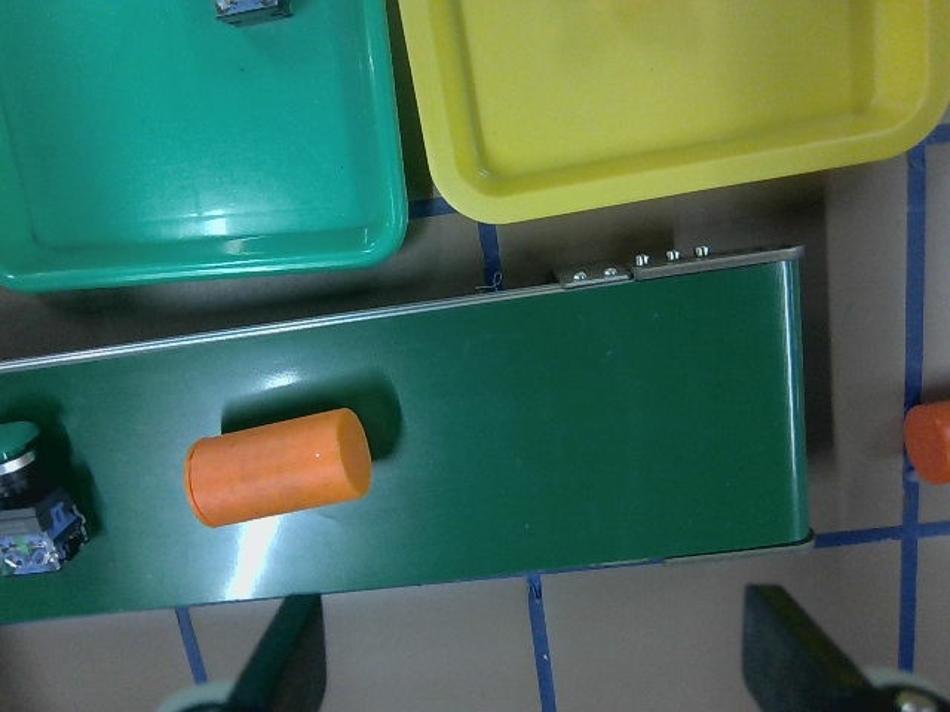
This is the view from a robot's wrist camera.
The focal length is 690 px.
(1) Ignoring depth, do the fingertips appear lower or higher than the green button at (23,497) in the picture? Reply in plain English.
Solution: The fingertips are lower in the picture.
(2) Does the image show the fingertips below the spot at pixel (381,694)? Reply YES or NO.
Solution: NO.
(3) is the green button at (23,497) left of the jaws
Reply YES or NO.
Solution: YES
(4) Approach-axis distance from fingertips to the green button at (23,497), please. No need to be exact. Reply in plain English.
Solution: The along-axis distance from the fingertips to the green button at (23,497) works out to 7 inches.
